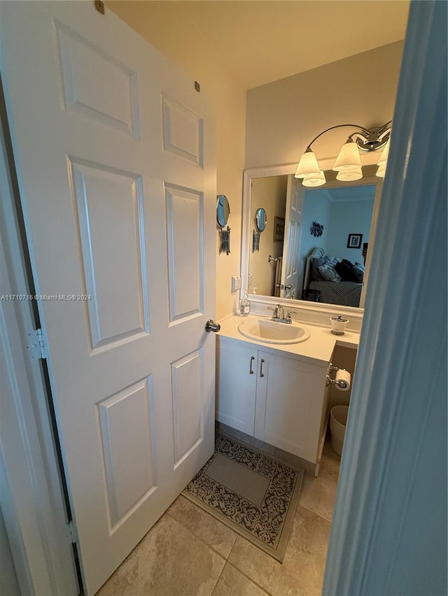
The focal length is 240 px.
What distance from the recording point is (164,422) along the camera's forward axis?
3.68 ft

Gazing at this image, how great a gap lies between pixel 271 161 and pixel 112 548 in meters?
2.28

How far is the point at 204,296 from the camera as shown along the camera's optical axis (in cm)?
126

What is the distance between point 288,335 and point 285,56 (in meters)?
1.72

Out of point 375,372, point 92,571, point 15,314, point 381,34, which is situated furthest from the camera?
point 381,34

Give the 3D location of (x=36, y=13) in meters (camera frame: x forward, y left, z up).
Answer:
(0.59, 0.45, 0.69)

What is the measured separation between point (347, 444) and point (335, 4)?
178cm

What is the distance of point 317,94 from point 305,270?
3.63 ft

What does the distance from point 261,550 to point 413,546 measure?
3.45 ft

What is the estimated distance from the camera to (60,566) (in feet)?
2.76

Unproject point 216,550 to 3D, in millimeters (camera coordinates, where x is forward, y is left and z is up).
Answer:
(1097, 33, -1141)

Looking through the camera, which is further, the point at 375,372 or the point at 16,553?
the point at 16,553

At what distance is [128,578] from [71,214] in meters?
1.42

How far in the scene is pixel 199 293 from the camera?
1.24m

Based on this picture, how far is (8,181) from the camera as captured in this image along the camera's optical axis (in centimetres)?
60

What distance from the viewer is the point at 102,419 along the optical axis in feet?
2.84

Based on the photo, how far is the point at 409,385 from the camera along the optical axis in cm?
34

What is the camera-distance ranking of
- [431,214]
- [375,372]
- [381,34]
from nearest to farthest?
[431,214] < [375,372] < [381,34]

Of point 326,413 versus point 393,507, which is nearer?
point 393,507

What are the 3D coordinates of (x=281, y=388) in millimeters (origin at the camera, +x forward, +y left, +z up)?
(1436, -336, -536)

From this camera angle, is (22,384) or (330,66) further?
(330,66)

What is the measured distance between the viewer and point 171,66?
926mm

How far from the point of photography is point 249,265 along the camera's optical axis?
1.99 meters
